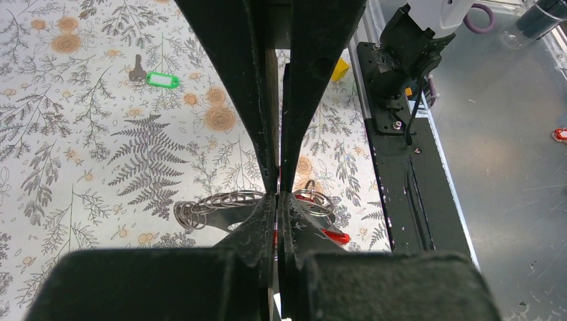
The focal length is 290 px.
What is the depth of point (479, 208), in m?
0.452
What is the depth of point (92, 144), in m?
0.382
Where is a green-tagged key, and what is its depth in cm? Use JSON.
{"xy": [158, 79], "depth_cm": 44.0}
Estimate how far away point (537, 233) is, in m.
0.454
